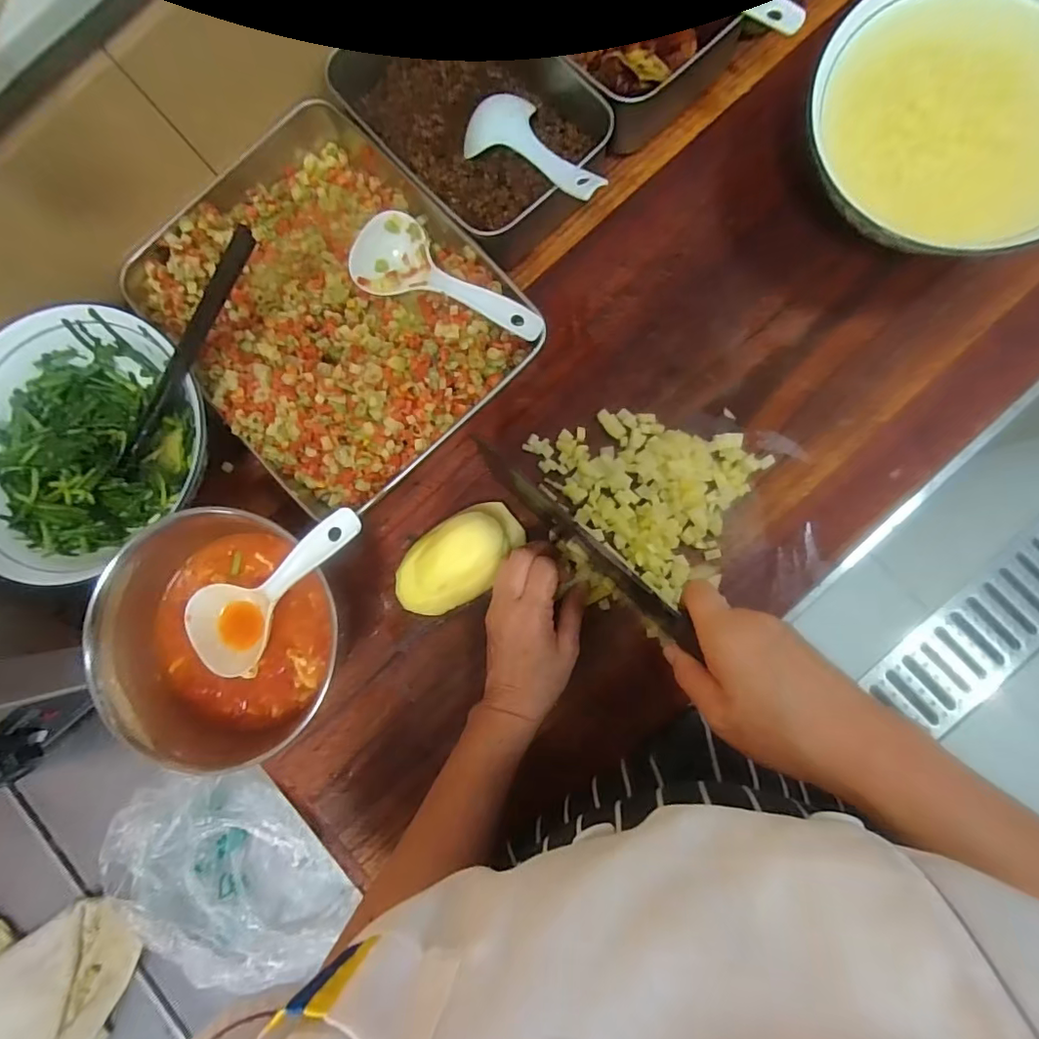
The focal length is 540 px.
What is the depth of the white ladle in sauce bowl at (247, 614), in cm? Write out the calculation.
Endpoints: (341, 508), (217, 677)
True span ≈ 14.6 cm
Span in pixels = sqrt((341 - 217)^2 + (677 - 508)^2) = 210 px
Distance from the camera = focal length * true span / span in pixels = 540 * 14.6 / 210 = 37.5 cm
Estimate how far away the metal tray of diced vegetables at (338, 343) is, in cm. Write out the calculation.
Endpoints: (213, 181), (448, 439)
True span ≈ 28.4 cm
Span in pixels = sqrt((448 - 213)^2 + (439 - 181)^2) = 349 px
Distance from the camera = focal length * true span / span in pixels = 540 * 28.4 / 349 = 43.9 cm
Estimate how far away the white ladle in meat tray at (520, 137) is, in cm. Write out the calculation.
Endpoints: (465, 131), (607, 183)
True span ≈ 11.6 cm
Span in pixels = sqrt((607 - 465)^2 + (183 - 131)^2) = 151 px
Distance from the camera = focal length * true span / span in pixels = 540 * 11.6 / 151 = 41.5 cm
